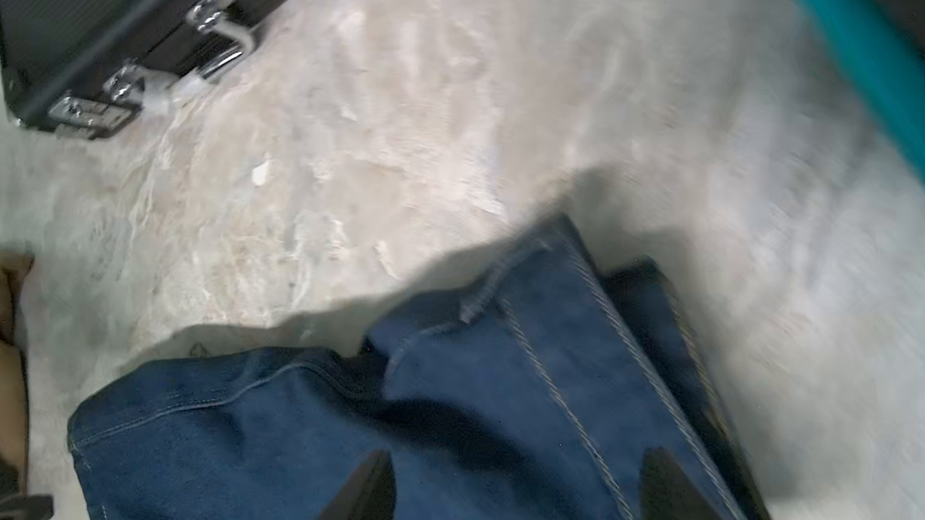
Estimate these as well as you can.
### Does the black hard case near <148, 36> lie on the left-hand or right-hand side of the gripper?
Left

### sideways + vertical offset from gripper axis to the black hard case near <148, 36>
Left: 24.2 cm and up: 5.9 cm

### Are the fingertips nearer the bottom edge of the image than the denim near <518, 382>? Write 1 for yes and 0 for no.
1

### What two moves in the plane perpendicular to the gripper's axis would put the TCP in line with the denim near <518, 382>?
Right: 0.7 cm and down: 6.7 cm

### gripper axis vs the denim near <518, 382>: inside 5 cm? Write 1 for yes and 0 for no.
0

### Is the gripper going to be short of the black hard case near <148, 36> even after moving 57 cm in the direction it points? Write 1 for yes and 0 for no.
0

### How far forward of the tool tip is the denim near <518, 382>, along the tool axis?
9.2 cm

